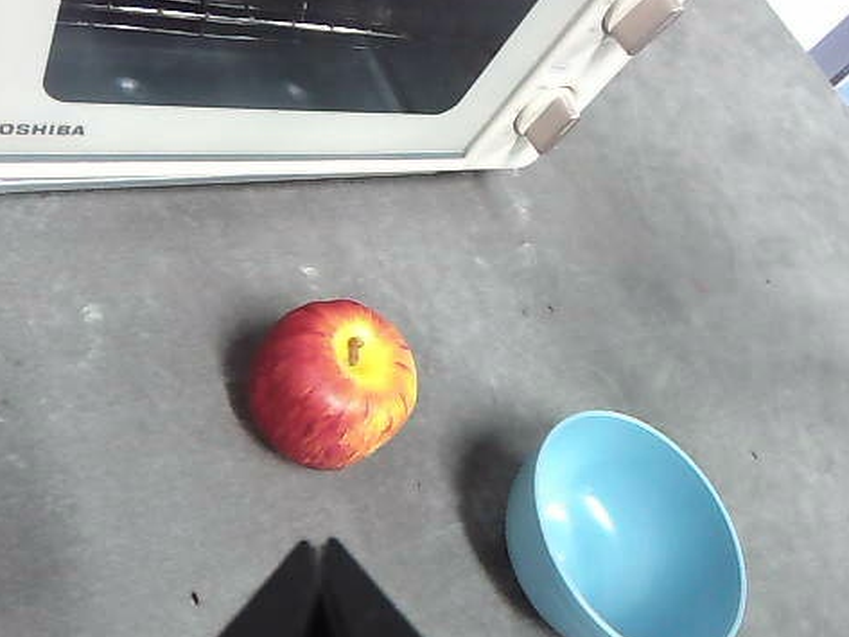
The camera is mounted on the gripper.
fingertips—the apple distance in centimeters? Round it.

22

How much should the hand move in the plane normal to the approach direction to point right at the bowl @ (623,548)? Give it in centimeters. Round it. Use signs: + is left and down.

[-16, 17]

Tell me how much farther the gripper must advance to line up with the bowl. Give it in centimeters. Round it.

26

